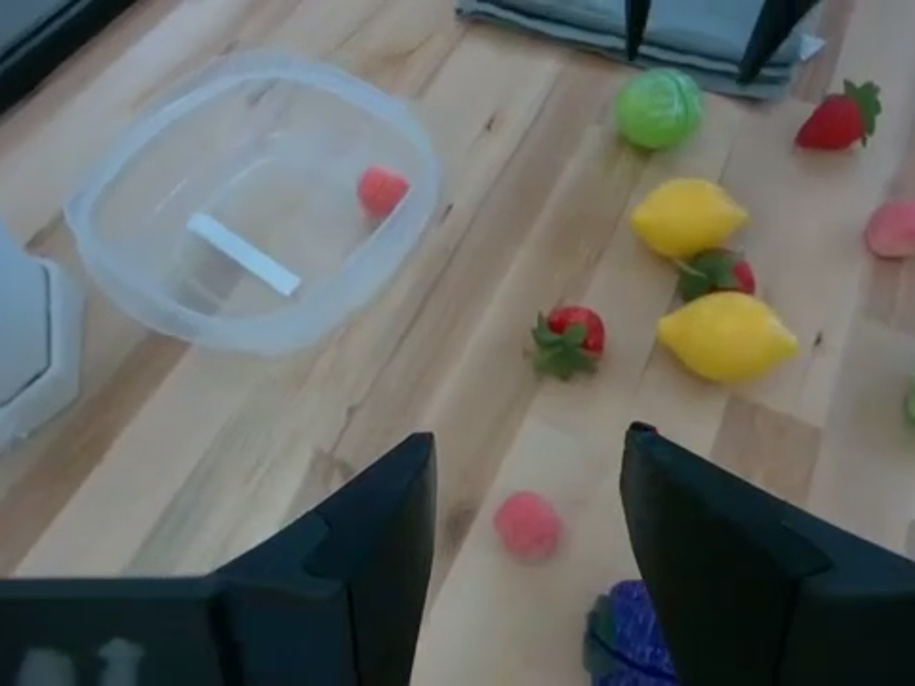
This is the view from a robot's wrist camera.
Seen from the camera, does reaching the small pink round toy fruit at (527, 517) from its left put the hand between the pink ball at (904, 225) and the small pink round toy fruit at (527, 517)? Format: JSON
Answer: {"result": "no"}
A robot computes the horizontal offset from the small pink round toy fruit at (527, 517) to the strawberry at (839, 124) in image pixels, with x increasing rightward. Is that offset negative or positive? Format: JSON
Answer: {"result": "positive"}
In a NumPy image array indexed as img[row, col] with row 0 at the top, is the row index of the small pink round toy fruit at (527, 517) smaller than that of the pink ball? Format: JSON
Answer: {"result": "no"}
If an object at the centre and the pink ball were listed from left to right, would the pink ball be listed before or after the centre object? Format: JSON
Answer: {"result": "after"}
Which half of a mirrored copy of this photo contains the strawberry at (839, 124), left or right? Format: JSON
Answer: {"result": "left"}
